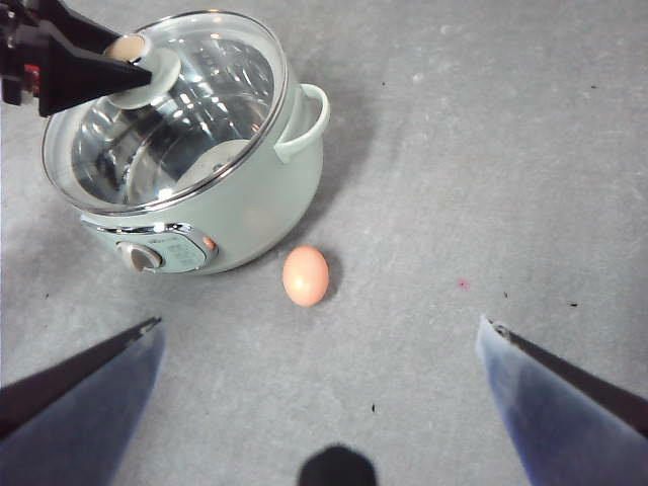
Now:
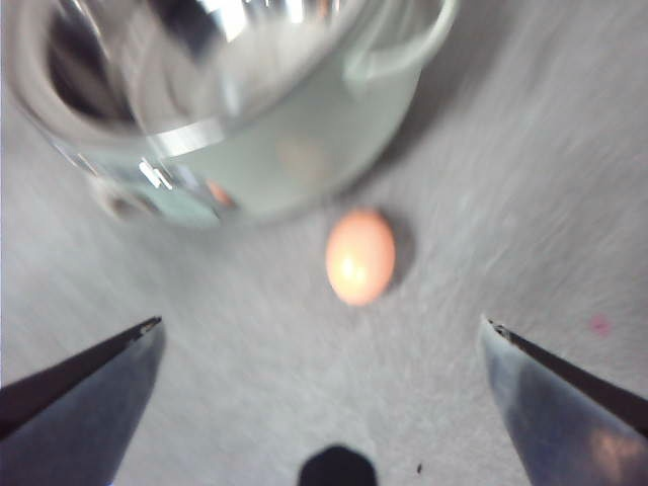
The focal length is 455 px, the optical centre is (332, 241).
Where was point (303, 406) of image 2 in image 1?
[283, 392]
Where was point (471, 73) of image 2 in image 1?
[355, 159]
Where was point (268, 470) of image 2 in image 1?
[265, 446]
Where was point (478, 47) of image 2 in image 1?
[356, 144]
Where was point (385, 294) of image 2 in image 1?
[327, 299]
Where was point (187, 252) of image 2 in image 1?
[179, 310]
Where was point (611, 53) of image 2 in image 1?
[432, 133]
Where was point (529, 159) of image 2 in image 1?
[399, 199]
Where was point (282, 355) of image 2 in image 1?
[263, 361]
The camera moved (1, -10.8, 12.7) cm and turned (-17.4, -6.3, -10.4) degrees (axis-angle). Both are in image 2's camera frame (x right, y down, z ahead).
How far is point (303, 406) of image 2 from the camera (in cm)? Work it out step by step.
Same point in image 1: (283, 392)
Lens distortion: small
With the camera's turn undone = (283, 392) rotated by (17.4, 6.3, 10.4) degrees = (322, 243)
Parallax in y = 243 - 406 = -163 px
Pixels from centre = 243 - 241 = 2 px
Depth = (focal length × move down - pixels from centre × move ahead) / parallax = (455 × (-10.8) - 2 × 12.7) / (-163) = (-4914 - 25.4) / (-163) = -4939.4 / (-163) = 30.3 cm
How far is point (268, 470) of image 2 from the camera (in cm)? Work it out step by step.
Same point in image 1: (265, 446)
Lens distortion: small
With the camera's turn undone = (265, 446) rotated by (17.4, 6.3, 10.4) degrees = (298, 285)
Parallax in y = 285 - 470 = -185 px
Pixels from centre = 285 - 241 = 44 px
Depth = (focal length × move down - pixels from centre × move ahead) / parallax = (455 × (-10.8) - 44 × 12.7) / (-185) = (-4914 - 558.8) / (-185) = -5472.8 / (-185) = 29.6 cm
